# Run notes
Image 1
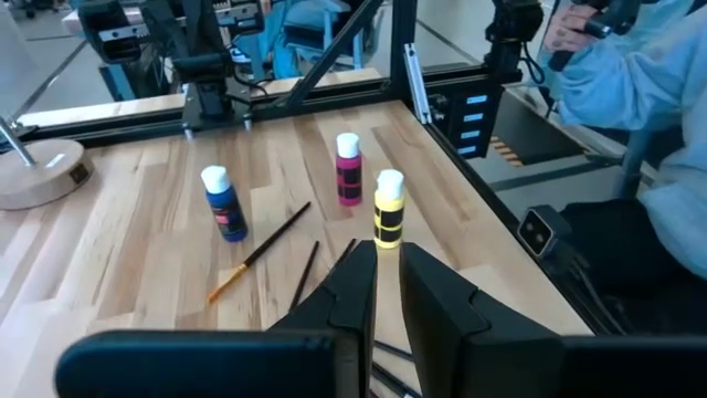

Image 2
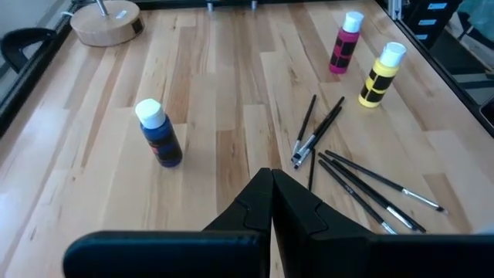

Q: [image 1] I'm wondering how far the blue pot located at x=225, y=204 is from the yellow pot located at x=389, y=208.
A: The distance separating the yellow pot located at x=389, y=208 and the blue pot located at x=225, y=204 is roughly 187 millimeters.
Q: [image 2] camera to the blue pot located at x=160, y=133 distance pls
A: The depth of the blue pot located at x=160, y=133 is 281 millimeters.
